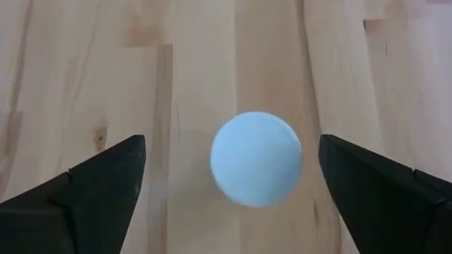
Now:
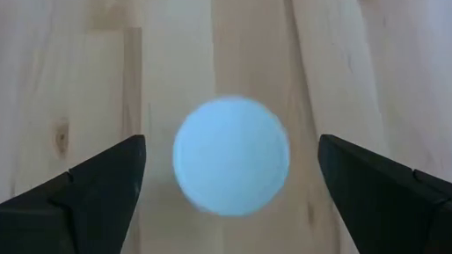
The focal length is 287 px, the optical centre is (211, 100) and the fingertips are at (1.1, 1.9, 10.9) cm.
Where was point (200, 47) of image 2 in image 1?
[224, 62]
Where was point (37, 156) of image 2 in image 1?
[78, 153]
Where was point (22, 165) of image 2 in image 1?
[65, 162]
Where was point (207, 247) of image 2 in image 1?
[227, 242]
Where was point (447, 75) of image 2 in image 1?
[441, 96]
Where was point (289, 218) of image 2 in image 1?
[297, 217]
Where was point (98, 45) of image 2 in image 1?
[133, 58]
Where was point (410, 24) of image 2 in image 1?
[409, 51]
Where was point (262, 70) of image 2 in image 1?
[277, 84]
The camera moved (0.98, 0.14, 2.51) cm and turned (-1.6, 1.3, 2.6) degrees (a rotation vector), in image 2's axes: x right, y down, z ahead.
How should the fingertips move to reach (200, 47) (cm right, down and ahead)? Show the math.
Match in image 1: (224, 62)
Lens distortion: small
Without the rotation = (224, 62) rotated by (1.6, -1.3, -2.6) degrees = (216, 53)
Disparity in x = 216 - 200 = 16 px
Pixels from centre = 216 - 211 = 5 px
Depth = (focal length * move right - pixels from centre * move ahead) / disparity = (287 * 0.98 - 5 * 2.51) / 16 = (281.26 - 12.55) / 16 = 268.71 / 16 = 16.8 cm
Right of the camera = (x - centre x) * depth / focal length = (200 - 211) * 16.8 / 287 = -0.6 cm
Down from the camera = (y - centre y) * depth / focal length = (47 - 100) * 16.8 / 287 = -3.1 cm
Offset = (right, down, depth) - fingertips = (-0.6, -3.1, 16.8) - (1.1, 1.9, 10.9) = (-1.7, -5.0, 5.9) cm
Between the fingers? no
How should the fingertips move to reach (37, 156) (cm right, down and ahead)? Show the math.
Match in image 1: (78, 153)
Lens distortion: small
Without the rotation = (78, 153) rotated by (1.6, -1.3, -2.6) degrees = (73, 151)
Disparity in x = 73 - 37 = 36 px
Pixels from centre = 73 - 211 = -138 px
Depth = (focal length * move right - pixels from centre * move ahead) / disparity = (287 * 0.98 - (-138) * 2.51) / 36 = (281.26 - (-346.38)) / 36 = 627.64 / 36 = 17.4 cm
Right of the camera ≈ -10.7 cm
Down from the camera ≈ 3.4 cm
Offset = (right, down, depth) - fingertips = (-10.7, 3.4, 17.4) - (1.1, 1.9, 10.9) = (-11.8, 1.5, 6.5) cm
Between the fingers? no
